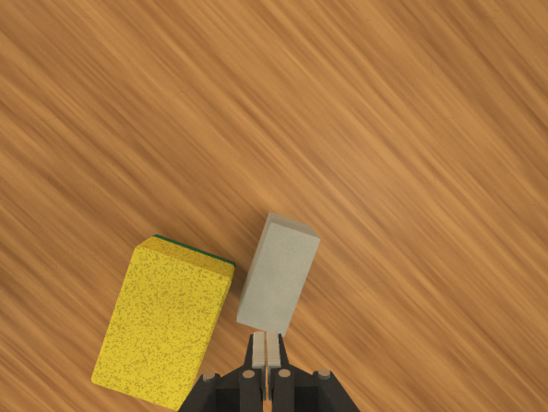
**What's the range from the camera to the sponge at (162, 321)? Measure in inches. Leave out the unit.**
8.1

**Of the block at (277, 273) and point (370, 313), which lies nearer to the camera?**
block at (277, 273)

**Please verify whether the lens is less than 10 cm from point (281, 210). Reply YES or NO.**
NO

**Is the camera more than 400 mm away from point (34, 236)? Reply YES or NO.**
NO

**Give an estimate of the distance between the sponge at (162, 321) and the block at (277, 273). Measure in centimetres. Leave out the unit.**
7.9

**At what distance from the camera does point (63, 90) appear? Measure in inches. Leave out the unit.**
8.7

